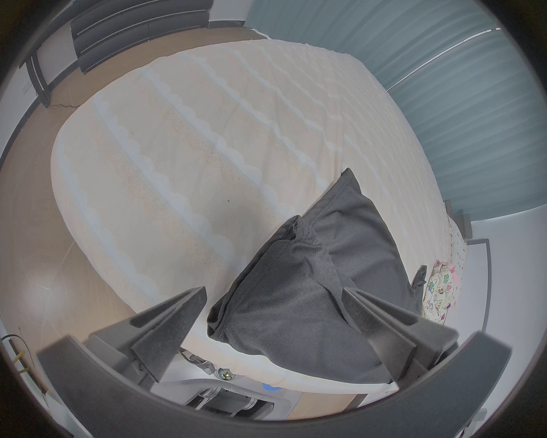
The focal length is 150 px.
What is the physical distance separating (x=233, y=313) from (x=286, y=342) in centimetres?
7.3

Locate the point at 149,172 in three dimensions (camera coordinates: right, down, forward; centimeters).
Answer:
(-12.2, -4.5, 11.7)

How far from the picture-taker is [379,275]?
22.4 centimetres

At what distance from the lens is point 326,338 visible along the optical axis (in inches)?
6.27

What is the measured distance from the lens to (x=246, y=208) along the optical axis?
6.02 inches

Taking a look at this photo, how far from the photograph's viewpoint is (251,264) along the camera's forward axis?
146 mm

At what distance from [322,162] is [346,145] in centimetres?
9.4

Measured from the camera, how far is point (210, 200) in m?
0.14

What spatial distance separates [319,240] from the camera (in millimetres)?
178

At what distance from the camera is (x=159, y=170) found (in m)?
0.12

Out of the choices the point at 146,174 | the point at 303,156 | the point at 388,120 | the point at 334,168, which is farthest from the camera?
the point at 388,120

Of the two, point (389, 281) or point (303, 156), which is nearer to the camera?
point (303, 156)

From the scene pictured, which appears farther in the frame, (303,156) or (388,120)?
(388,120)

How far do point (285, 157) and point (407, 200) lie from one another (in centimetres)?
41.6

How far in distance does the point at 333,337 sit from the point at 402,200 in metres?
0.39

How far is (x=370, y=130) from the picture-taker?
0.32 metres

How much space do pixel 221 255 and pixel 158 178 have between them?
0.10 metres

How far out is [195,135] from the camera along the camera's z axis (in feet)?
0.46

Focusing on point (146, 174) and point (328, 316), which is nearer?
point (146, 174)

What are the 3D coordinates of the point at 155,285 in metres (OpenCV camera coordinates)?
(-0.107, 0.061, 0.106)

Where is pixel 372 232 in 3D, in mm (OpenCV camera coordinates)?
(169, 23, 224)

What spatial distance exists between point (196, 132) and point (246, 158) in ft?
0.22

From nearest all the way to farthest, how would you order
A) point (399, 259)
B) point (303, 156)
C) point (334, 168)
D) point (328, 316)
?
1. point (328, 316)
2. point (303, 156)
3. point (334, 168)
4. point (399, 259)
